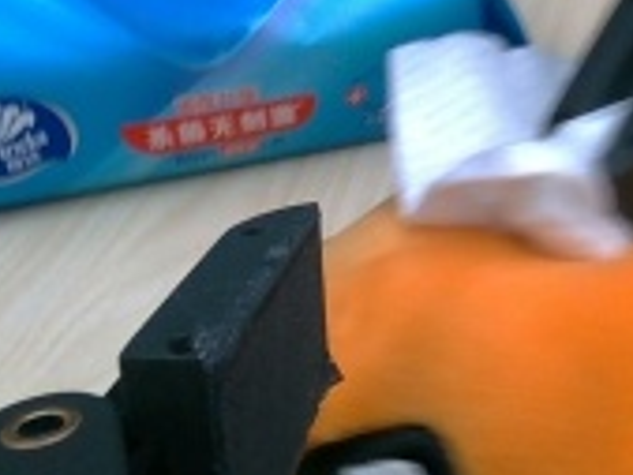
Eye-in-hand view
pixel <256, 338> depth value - 7.8 cm.
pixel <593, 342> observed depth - 12.1 cm.
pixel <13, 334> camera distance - 25.9 cm.
